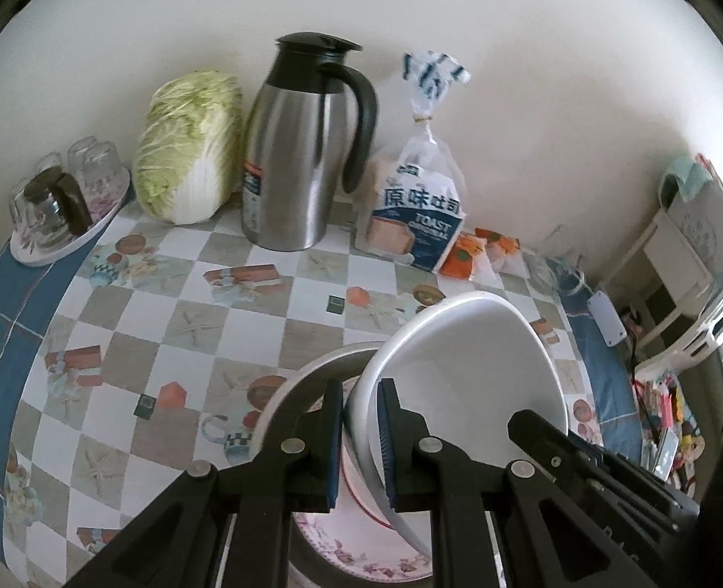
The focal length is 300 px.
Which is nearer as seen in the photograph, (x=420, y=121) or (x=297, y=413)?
(x=297, y=413)

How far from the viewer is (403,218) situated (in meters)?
0.373

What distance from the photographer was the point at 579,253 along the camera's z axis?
430 mm

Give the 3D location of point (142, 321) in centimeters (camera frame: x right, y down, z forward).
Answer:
(-24.6, 2.7, 27.5)

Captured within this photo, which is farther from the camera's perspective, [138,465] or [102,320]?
[102,320]

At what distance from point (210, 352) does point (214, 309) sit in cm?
5.6

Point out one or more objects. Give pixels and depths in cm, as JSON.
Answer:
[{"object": "steel jug", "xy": [303, 158], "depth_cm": 31.2}, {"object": "floral plate", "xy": [352, 549], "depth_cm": 16.7}, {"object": "checkered table", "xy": [160, 316], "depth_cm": 28.6}, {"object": "cabbage", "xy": [189, 148], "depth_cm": 27.3}, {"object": "grey plate", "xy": [298, 390], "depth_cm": 22.3}]

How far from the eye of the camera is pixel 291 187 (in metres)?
0.332

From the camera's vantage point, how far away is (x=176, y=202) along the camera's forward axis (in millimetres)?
320

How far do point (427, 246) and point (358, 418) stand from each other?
0.340 m

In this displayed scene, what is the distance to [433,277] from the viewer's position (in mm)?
436

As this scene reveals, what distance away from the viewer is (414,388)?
0.158 m

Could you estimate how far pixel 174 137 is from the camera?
0.256 meters

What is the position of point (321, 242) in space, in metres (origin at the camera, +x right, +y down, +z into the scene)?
(-0.057, -0.073, 0.424)

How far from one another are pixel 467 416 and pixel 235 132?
376 millimetres

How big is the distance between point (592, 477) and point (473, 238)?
0.423 meters

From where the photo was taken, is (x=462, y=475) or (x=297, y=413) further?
(x=297, y=413)

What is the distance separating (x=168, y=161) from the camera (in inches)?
10.75
